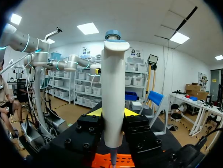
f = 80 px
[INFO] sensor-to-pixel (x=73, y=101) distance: 2.8 metres
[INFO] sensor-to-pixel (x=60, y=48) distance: 3.2 metres
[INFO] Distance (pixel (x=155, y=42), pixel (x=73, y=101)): 4.0 metres
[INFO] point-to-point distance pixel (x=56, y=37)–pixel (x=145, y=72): 3.8 metres
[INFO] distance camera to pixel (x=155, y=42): 2.2 metres
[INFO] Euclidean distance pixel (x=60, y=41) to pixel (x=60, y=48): 0.6 metres
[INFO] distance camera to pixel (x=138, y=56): 2.6 metres
